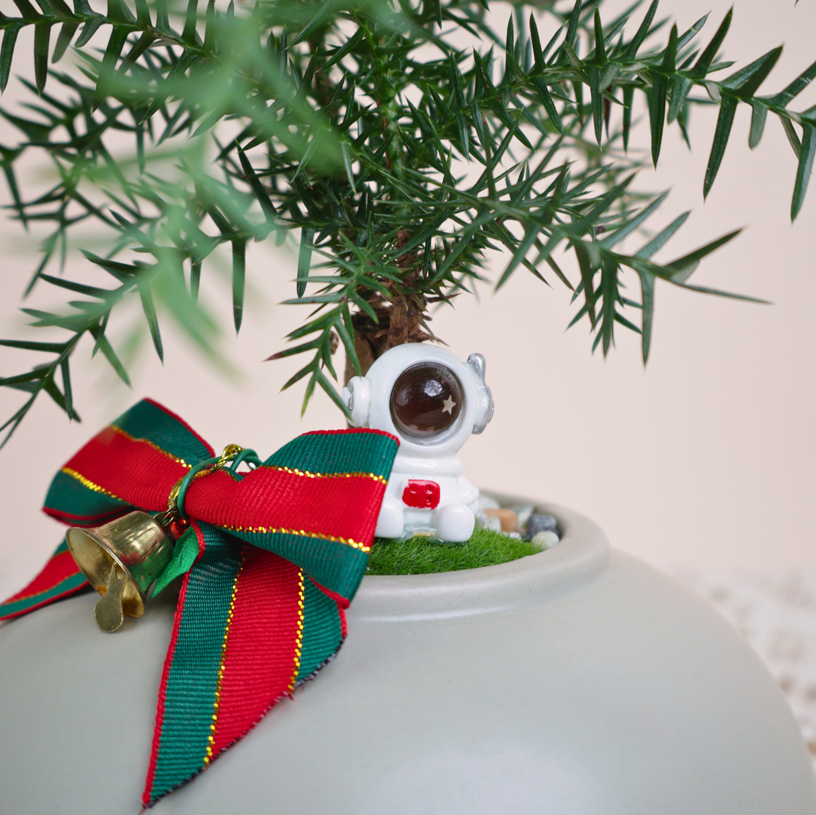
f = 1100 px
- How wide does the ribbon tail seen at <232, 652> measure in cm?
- About 2.1 centimetres
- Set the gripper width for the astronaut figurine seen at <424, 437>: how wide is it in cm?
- About 2.4 centimetres
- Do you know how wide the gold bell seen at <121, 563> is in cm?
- About 1.6 centimetres
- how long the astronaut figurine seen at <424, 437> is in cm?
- About 3.5 centimetres
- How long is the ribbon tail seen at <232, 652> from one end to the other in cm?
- About 4.3 centimetres
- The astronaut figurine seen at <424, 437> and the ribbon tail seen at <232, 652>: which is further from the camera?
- The astronaut figurine
